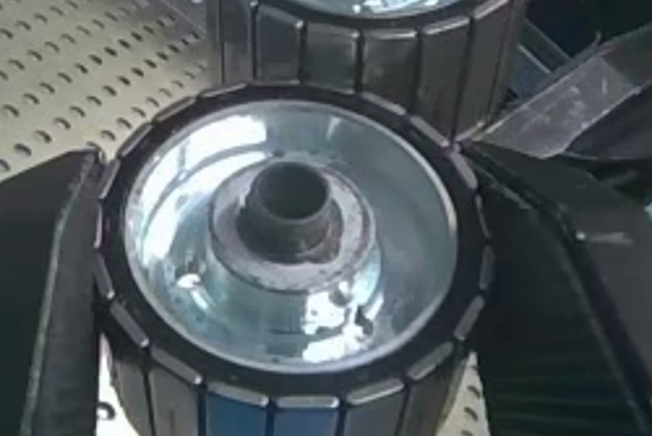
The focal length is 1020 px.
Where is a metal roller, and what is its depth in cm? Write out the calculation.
Position in the image: (288, 272)
Opposite edges: (101, 283), (478, 310)
Apparent size = √((478 - 101)² + (310 - 283)²) = 378 px
Real size ≈ 3.4 cm
Distance from the camera = focal length · real size / apparent size = 1020 · 3.4 / 378 = 9.2 cm
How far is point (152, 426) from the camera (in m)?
0.099
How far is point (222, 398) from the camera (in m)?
0.088
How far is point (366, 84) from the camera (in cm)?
10.5
